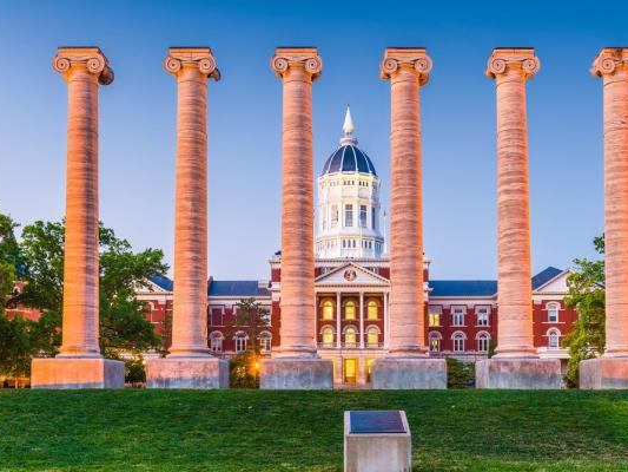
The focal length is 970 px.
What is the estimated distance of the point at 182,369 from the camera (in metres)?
48.8

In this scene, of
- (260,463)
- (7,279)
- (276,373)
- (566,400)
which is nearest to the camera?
(260,463)

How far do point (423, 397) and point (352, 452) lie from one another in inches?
609

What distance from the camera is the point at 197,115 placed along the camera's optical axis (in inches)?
1995

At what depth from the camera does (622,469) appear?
2822cm

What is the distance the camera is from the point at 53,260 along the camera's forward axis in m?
74.7

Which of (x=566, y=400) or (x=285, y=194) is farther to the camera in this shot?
(x=285, y=194)

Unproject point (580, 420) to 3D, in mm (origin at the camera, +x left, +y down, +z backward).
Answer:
(-10141, 7025, -36545)

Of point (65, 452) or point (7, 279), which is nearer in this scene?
point (65, 452)

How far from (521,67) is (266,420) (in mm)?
23606

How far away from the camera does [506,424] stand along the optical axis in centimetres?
3615

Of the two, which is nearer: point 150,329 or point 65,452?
point 65,452

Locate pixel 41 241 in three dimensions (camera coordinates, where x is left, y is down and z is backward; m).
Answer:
(21.07, 0.41, -75.78)

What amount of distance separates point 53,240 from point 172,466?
165 ft

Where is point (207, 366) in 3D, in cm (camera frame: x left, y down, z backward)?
(529, 651, -4859)

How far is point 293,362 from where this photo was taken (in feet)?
159

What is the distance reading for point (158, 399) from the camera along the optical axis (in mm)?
41222

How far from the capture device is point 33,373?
4785cm

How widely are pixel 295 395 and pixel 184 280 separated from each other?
10.9m

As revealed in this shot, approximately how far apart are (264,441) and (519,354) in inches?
749

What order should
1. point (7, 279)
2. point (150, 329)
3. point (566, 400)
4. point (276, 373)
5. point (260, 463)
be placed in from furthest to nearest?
1. point (150, 329)
2. point (7, 279)
3. point (276, 373)
4. point (566, 400)
5. point (260, 463)

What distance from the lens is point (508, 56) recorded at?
1951 inches

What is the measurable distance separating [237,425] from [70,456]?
7.03 metres
